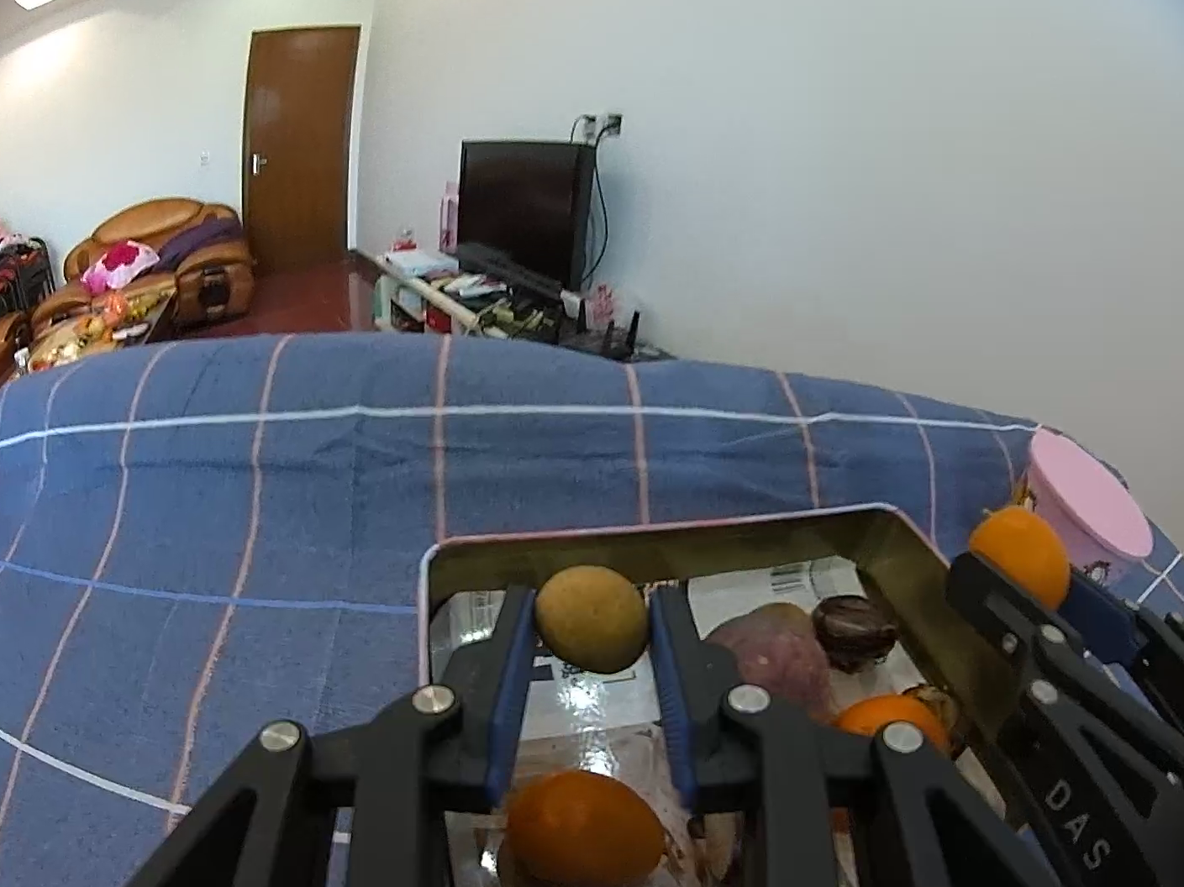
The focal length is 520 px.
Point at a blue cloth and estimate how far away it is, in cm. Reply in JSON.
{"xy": [197, 537], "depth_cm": 18.3}
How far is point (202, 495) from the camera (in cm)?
19.1
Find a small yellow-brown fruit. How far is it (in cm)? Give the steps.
Position in the image: (589, 609)
Edges: (536, 619), (646, 619)
Apparent size = 646 − 536 = 110 px
Real size ≈ 2.4 cm
Depth = focal length × real size / apparent size = 520 × 2.4 / 110 = 11.3 cm
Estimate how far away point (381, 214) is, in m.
2.939
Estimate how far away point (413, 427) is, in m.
0.216
